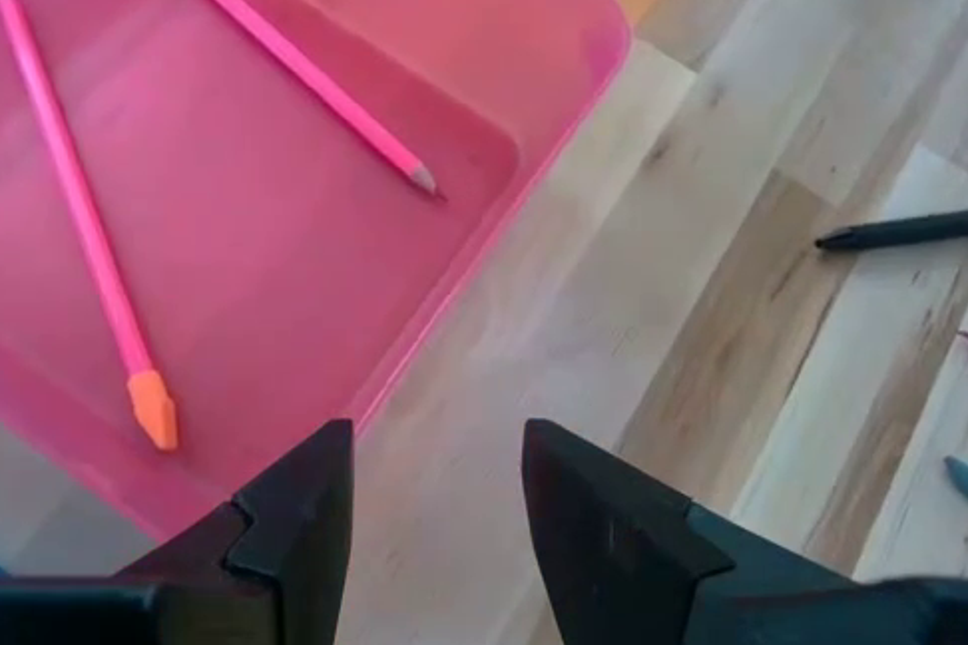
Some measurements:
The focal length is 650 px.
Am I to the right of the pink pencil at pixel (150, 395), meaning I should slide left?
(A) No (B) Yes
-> (B) Yes
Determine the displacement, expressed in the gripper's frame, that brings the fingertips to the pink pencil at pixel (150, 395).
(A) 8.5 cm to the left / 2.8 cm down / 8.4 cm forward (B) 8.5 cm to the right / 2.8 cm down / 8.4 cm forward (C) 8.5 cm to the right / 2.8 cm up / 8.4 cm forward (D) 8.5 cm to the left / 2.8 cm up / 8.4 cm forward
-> (A) 8.5 cm to the left / 2.8 cm down / 8.4 cm forward
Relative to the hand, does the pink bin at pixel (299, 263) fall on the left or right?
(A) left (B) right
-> (A) left
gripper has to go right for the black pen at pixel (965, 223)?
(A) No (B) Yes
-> (B) Yes
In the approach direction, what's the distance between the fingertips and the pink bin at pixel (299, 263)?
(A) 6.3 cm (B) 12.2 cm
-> (B) 12.2 cm
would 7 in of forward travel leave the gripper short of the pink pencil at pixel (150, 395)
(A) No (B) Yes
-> (A) No
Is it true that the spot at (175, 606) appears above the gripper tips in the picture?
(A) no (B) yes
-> (A) no
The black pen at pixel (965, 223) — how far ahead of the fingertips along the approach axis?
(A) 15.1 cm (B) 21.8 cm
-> (A) 15.1 cm
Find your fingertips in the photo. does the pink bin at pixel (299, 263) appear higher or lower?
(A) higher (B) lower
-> (A) higher
